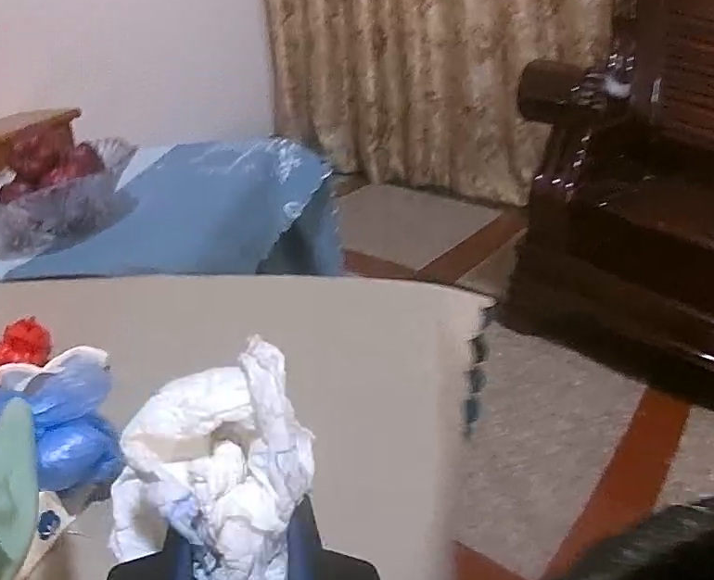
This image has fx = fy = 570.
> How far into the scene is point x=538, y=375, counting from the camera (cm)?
120.2 centimeters
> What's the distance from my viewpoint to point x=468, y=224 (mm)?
1980 millimeters
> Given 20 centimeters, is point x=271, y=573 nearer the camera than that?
Yep
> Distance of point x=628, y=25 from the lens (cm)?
140.9 centimeters
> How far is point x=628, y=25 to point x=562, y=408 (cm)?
112.5 centimeters
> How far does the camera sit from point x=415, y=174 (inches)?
92.1 inches
